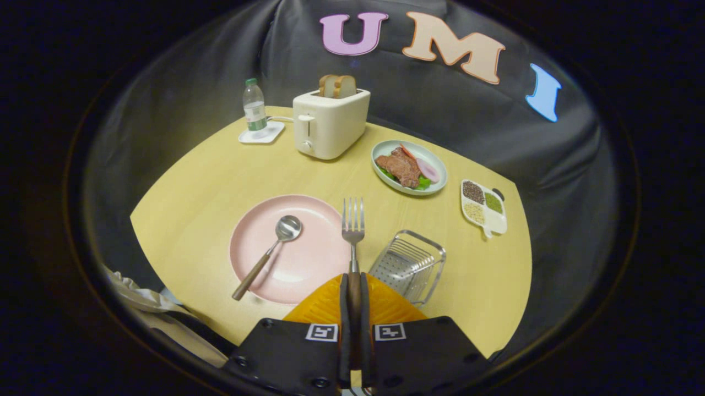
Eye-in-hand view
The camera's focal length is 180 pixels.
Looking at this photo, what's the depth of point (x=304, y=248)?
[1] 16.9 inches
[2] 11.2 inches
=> [2] 11.2 inches
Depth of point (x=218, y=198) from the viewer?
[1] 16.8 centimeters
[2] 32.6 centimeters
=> [2] 32.6 centimeters
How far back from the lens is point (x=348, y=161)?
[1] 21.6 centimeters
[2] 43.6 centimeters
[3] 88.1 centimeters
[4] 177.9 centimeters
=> [2] 43.6 centimeters
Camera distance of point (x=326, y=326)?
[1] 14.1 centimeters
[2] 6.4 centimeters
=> [2] 6.4 centimeters
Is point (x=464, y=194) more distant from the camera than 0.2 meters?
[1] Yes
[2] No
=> [1] Yes
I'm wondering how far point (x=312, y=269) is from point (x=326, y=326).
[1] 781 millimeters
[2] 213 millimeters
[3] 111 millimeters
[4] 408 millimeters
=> [2] 213 millimeters
